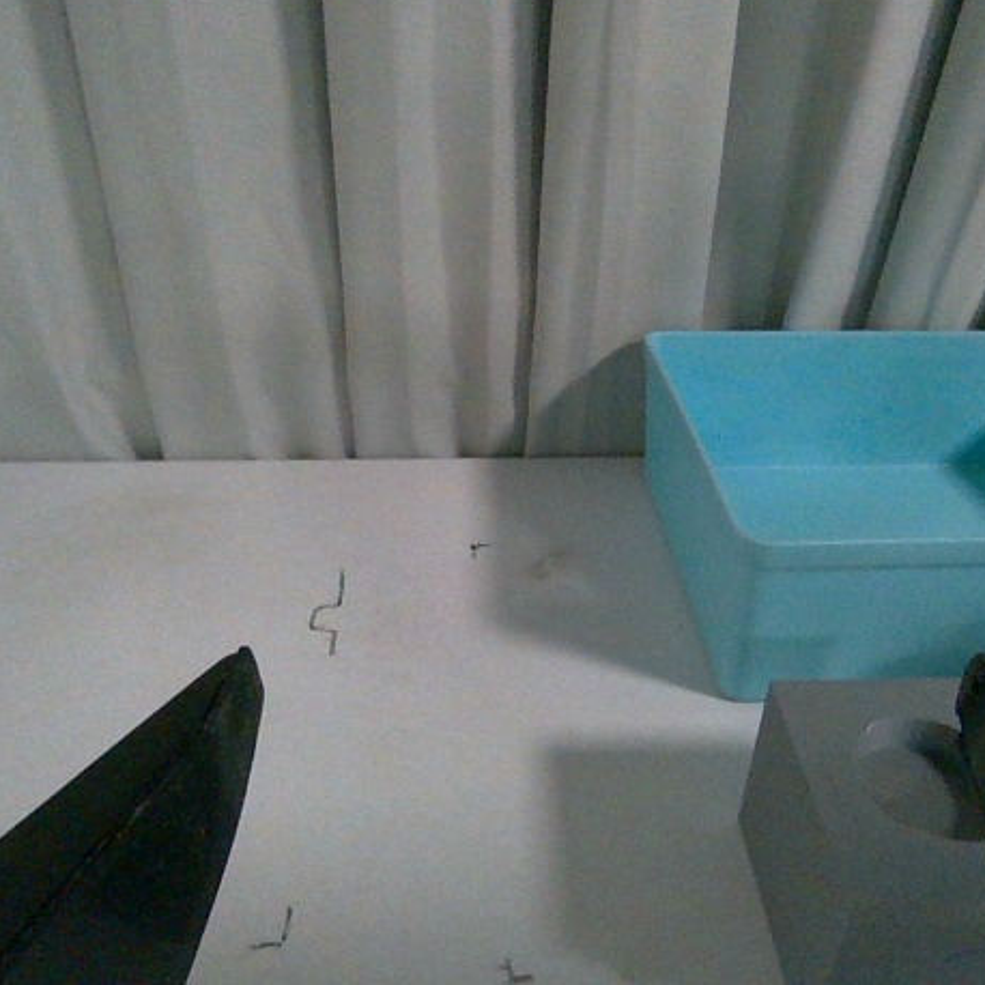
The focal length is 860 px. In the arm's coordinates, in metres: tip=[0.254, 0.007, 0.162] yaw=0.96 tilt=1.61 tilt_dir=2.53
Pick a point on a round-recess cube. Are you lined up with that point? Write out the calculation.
Round-recess cube: at (882, 854)
Where the gripper would land if lowered straight down: below the picture
Error right in the picture ≈ 0.106 m
Error up in the picture ≈ 0.094 m
Picture right, in the arm's axes = (cos(yaw), sin(yaw)) = (cos(0.96), sin(0.96)) = (0.574, 0.819)
Picture up, in the arm's axes = (-sin(yaw), cos(yaw)) = (-0.819, 0.574)
Move = error right × picture right + error up × picture up = 0.106 × (0.574, 0.819) + 0.094 × (-0.819, 0.574) = (-0.016, 0.141) m
Target = tip + move = (0.254, 0.007) + (-0.016, 0.141) = (0.238, 0.148) m
Distance to move = √((-0.016)² + 0.141²) = 0.142 m
Lined up (within 0.02 m)? 0.142 ≥ 0.02, so no
